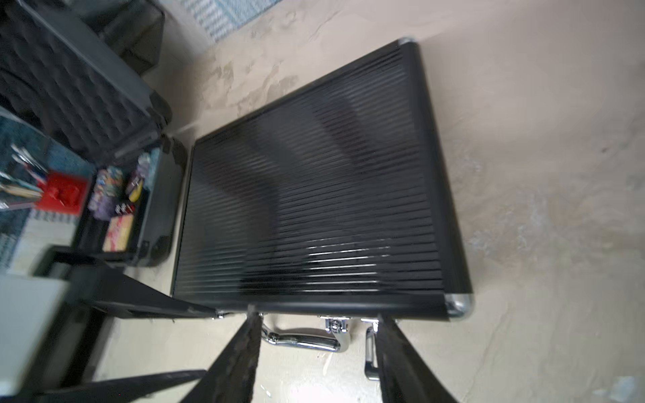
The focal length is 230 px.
Prompt: Distance, the surface at (x=508, y=167) to the surface at (x=87, y=29), in mm? Roughly is fine. Leave out the unit.
Response: 551

Prompt: Distance, the surface at (x=296, y=86) to the surface at (x=273, y=267), in mm? Roughly is fine. Leave out the unit.
Response: 259

Prompt: Distance, the surface at (x=150, y=57) to the surface at (x=122, y=277), in mm? Roughly is fine. Leave out the unit.
Response: 466

Prompt: Quick one: depth of the surface at (x=150, y=57), in mm? Roughly is fine. Leave out the unit.
Response: 441

Prompt: Which is the more distant of the surface at (x=87, y=29) and the surface at (x=508, y=167)?
Response: surface at (x=87, y=29)

Prompt: Please identify which of the surface at (x=161, y=222) and the surface at (x=122, y=277) is nearest the camera.
Response: surface at (x=122, y=277)

Prompt: What's the depth of the surface at (x=273, y=267) in this frame, in mm? Roughly is fine. Leave out the unit.
Response: 212

Prompt: What is the distance between the camera and the surface at (x=296, y=86), in mm? Roughly is fine. Leave out the unit.
Response: 347

